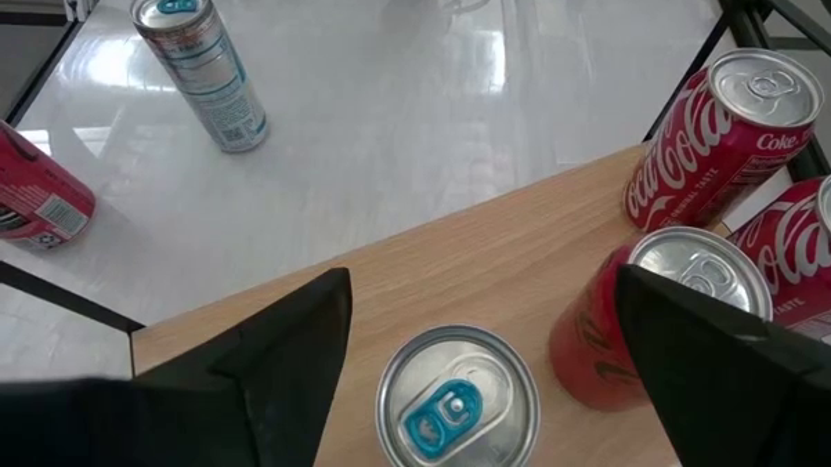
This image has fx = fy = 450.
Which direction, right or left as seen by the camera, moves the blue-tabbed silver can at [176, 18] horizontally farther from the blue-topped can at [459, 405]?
left
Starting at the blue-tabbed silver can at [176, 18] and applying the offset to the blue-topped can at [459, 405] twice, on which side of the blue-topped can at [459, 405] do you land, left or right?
right
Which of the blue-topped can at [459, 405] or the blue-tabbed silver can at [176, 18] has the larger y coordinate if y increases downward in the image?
the blue-topped can
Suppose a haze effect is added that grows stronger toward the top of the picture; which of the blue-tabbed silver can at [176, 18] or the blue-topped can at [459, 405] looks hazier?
the blue-tabbed silver can
